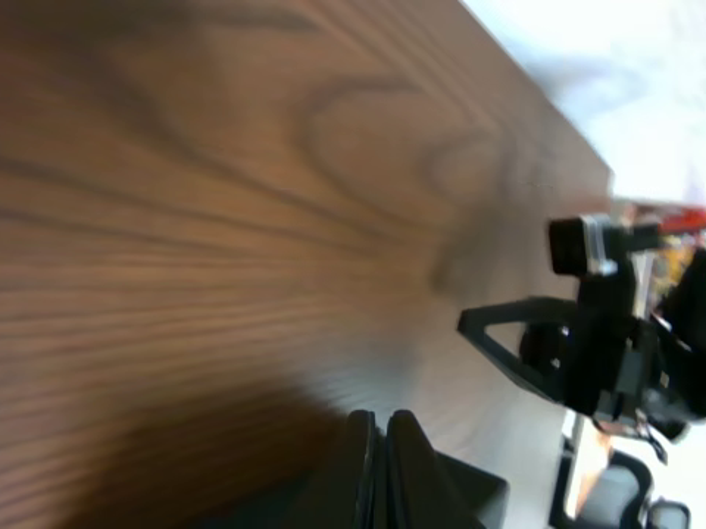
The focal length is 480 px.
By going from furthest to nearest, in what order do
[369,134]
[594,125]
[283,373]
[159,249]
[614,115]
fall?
[594,125] → [614,115] → [369,134] → [283,373] → [159,249]

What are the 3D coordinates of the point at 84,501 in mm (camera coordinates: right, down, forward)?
(-87, 77, 158)

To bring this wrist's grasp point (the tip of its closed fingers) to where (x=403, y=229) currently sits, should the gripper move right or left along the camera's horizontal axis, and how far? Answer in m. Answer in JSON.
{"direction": "right", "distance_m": 0.027}

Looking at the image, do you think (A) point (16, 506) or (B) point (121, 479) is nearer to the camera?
(A) point (16, 506)

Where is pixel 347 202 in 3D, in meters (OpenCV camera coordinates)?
(-0.002, -0.031, 0.240)

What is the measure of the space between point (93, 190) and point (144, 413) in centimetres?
7.9

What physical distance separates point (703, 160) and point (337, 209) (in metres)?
0.711

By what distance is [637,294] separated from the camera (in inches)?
12.48

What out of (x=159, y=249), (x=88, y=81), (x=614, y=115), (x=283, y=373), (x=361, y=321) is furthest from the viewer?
(x=614, y=115)

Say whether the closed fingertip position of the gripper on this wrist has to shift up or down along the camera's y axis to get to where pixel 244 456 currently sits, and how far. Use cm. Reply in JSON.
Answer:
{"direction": "down", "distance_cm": 5.1}

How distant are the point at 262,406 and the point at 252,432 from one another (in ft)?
0.040

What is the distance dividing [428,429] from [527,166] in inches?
10.28

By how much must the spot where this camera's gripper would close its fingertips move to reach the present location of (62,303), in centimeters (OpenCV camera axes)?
(-8.9, -2.2, 4.8)

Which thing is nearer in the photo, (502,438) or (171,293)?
(171,293)

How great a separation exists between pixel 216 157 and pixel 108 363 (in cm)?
7.9

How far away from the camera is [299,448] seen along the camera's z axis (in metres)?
0.244

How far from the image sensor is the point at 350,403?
274 millimetres

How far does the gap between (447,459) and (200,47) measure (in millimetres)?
243

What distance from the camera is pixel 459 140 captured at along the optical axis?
0.326m

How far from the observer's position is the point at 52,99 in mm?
132

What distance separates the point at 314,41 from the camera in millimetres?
203

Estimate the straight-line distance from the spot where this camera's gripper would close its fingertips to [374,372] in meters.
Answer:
0.197

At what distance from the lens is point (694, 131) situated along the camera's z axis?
0.554 m

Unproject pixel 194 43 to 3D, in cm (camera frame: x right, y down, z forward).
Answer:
(-5.2, -7.4, 16.1)

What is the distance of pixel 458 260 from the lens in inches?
14.12

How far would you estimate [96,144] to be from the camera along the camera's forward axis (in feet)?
0.467

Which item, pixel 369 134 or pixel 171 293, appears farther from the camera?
pixel 369 134
